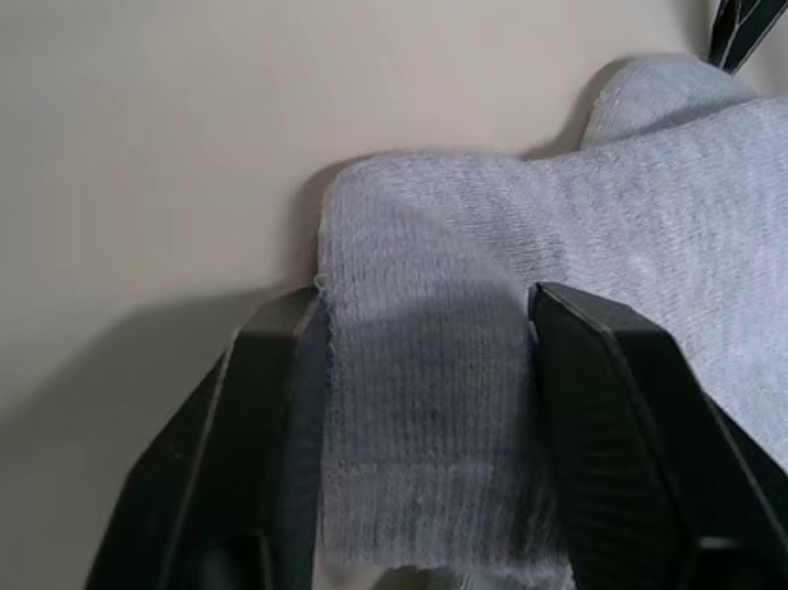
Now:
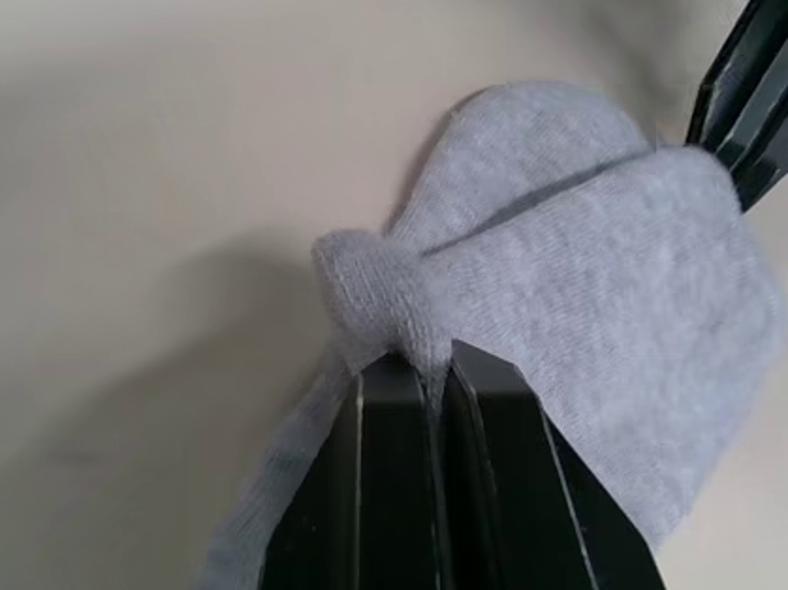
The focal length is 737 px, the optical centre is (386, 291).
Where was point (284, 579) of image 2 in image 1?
on the gripper
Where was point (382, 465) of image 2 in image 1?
on the gripper
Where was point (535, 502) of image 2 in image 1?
on the gripper
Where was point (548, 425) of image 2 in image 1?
on the gripper
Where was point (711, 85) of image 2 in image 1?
moved
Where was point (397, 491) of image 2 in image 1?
on the gripper
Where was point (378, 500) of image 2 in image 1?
on the gripper
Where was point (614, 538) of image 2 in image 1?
on the gripper
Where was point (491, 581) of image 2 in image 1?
on the gripper
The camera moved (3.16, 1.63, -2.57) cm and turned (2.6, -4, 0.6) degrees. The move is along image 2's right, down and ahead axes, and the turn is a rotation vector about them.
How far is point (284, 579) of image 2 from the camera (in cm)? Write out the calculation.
Same point in image 1: it moves with the camera, so can't triangulate
Estimated depth ≈ 6.1 cm
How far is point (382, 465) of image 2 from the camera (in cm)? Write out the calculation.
Same point in image 1: it moves with the camera, so can't triangulate
Estimated depth ≈ 6.8 cm
